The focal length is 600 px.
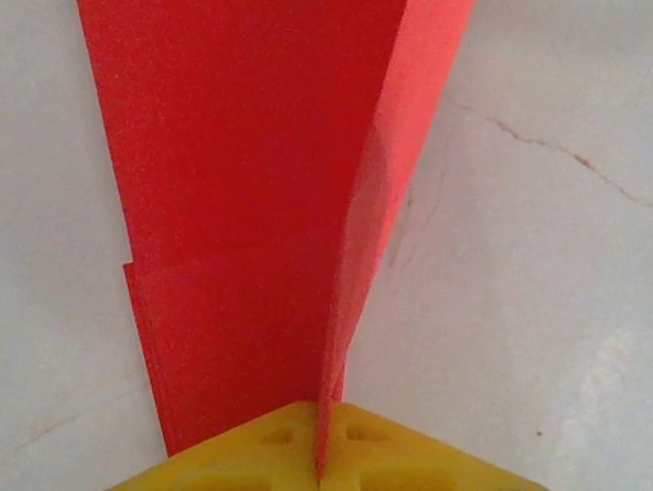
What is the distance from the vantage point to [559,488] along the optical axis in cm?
10.2

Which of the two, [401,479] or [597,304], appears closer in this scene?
[401,479]

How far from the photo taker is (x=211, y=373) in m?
0.098

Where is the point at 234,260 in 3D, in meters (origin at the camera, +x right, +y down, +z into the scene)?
(-0.016, 0.003, 0.103)

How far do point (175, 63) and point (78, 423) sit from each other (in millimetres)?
65

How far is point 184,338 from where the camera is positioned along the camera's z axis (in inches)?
3.90

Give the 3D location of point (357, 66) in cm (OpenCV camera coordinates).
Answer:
(0.6, -3.5, 11.6)

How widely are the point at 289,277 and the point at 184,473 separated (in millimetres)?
41

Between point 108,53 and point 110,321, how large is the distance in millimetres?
49

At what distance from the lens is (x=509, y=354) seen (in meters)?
0.106

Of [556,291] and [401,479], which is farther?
[556,291]

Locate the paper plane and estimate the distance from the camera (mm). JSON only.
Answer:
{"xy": [234, 123], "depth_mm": 109}

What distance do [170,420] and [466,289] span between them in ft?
0.180

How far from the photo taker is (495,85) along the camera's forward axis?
4.65 inches

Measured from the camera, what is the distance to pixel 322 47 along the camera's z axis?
0.115m

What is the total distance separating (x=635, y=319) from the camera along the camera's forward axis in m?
0.110

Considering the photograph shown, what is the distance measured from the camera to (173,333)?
0.325ft
